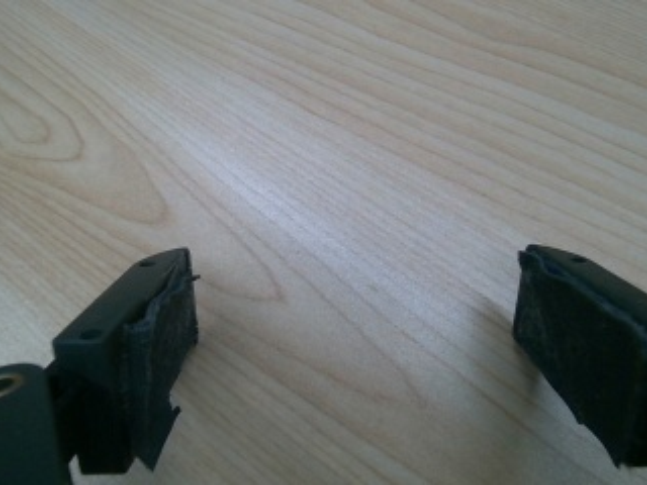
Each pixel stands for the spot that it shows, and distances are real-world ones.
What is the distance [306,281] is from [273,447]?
38 millimetres

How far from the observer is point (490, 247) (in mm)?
116

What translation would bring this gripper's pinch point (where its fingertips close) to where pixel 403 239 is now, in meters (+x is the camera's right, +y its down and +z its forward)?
(0.013, -0.007, 0.004)

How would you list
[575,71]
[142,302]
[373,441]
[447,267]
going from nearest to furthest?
[142,302] → [373,441] → [447,267] → [575,71]

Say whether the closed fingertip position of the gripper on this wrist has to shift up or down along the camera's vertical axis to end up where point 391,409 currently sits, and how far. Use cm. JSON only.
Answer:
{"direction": "down", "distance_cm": 3.0}

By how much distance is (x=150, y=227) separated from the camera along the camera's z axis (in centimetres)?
11.8

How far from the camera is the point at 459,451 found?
9.2 cm

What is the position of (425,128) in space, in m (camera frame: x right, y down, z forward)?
(0.032, -0.035, 0.136)

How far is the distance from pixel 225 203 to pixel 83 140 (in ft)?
0.17

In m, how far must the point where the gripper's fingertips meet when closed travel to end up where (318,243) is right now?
0.01

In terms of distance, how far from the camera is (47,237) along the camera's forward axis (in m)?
0.12

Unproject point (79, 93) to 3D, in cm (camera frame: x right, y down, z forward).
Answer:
(-8.0, -4.9, 14.2)

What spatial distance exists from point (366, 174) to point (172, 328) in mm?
73

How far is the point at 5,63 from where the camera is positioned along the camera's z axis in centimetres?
15.0

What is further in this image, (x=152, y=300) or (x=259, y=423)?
(x=259, y=423)

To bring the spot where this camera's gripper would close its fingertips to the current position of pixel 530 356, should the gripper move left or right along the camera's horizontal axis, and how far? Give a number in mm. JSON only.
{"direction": "right", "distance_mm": 38}

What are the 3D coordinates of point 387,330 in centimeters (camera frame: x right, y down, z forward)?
(1.5, 2.1, 10.4)

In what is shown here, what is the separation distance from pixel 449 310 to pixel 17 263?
11.0cm

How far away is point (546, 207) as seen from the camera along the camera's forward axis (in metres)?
0.12

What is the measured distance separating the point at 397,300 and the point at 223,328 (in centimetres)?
4.2

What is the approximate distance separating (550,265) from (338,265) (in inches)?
1.95

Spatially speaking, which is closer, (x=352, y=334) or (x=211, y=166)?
(x=352, y=334)

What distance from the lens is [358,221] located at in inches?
4.69

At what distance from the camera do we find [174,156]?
130 mm

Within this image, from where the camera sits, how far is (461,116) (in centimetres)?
13.9

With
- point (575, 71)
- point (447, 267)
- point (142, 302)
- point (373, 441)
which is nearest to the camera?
point (142, 302)
